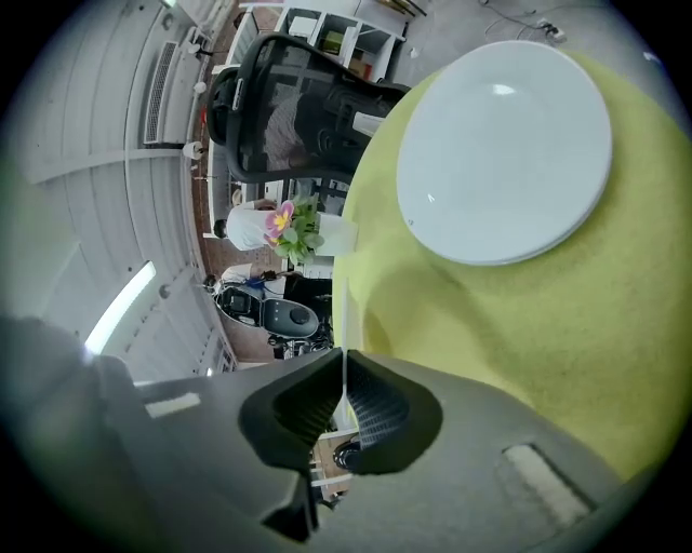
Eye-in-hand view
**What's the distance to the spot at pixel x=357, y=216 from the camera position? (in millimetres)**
About 278 millimetres.

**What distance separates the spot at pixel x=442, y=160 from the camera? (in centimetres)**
About 9.3 centimetres.

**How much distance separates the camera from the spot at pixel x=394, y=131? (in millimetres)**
About 168 millimetres.

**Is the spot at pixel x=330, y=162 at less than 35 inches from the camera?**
Yes.

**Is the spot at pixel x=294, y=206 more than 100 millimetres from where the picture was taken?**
Yes.

